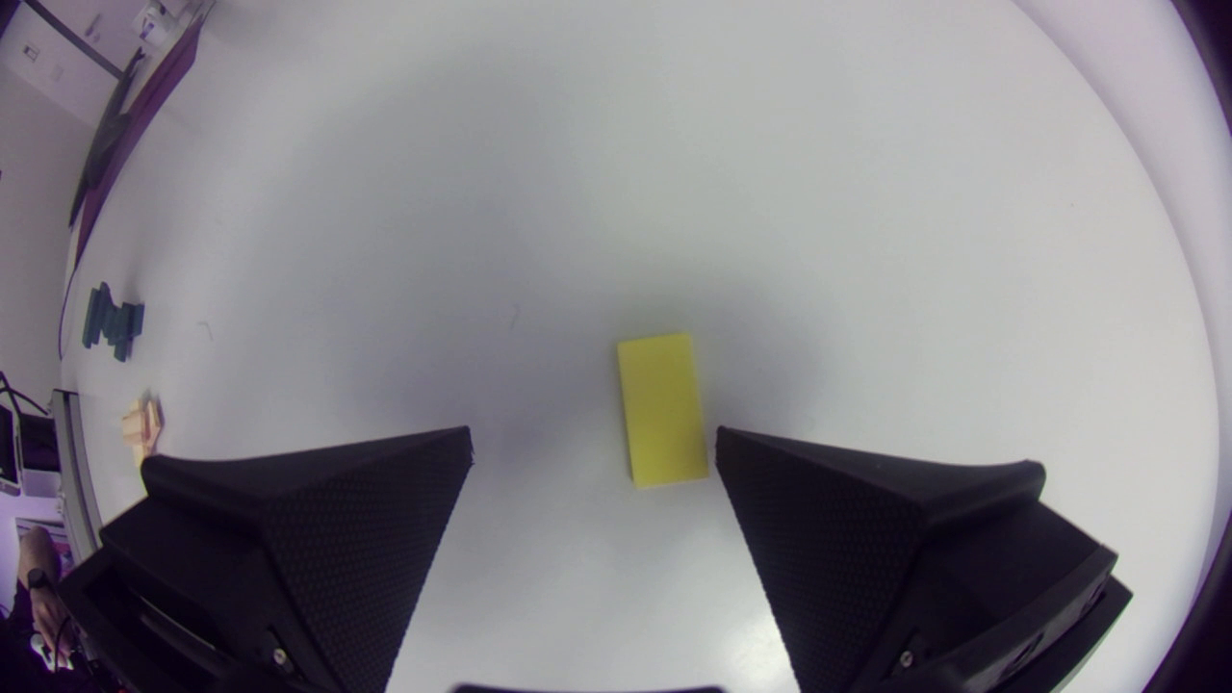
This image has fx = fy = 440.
Q: Compared to 0.4 inches, is the yellow rectangular domino brick at (656, 357) wider?
A: Yes
B: No
A: A
